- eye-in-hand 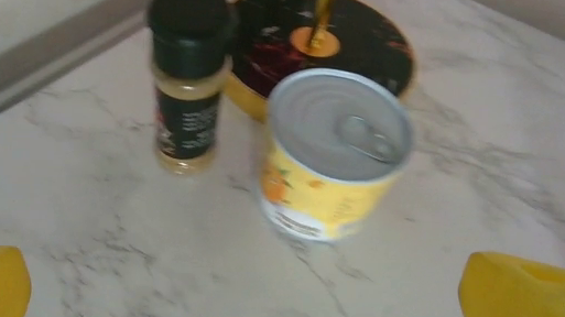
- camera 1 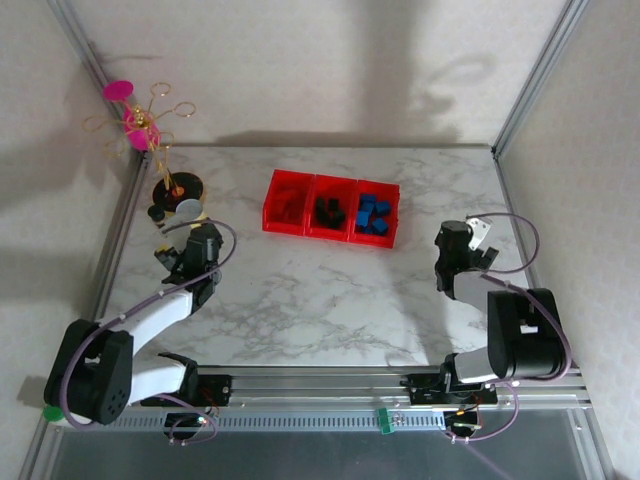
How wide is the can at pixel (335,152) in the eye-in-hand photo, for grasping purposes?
0.067 metres, roughly.
